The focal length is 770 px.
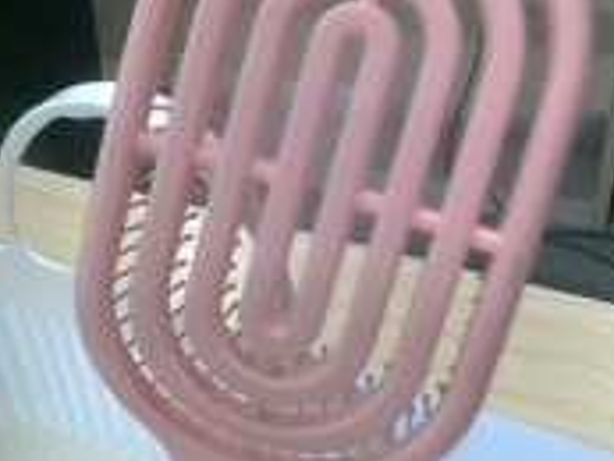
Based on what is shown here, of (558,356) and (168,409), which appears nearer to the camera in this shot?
(168,409)

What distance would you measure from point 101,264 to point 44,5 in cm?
130.8

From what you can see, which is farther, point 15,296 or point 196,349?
point 15,296

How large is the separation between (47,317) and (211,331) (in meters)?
0.10

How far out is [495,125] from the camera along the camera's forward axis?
0.12 m

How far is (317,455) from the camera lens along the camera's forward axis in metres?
0.14

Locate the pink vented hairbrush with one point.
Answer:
(338, 179)

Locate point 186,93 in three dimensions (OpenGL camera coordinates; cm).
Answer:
(-2.0, 2.3, -12.6)

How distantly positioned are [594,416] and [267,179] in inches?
9.23

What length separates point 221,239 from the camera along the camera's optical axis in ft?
0.43

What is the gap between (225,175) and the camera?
0.423 ft

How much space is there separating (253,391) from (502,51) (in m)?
0.07

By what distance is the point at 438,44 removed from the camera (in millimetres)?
117

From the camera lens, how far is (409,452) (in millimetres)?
133

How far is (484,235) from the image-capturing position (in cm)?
12.2

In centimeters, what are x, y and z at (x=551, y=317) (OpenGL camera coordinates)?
(11.0, -3.9, -36.1)

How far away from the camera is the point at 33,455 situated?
0.844 feet

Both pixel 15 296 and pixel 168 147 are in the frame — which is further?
pixel 15 296
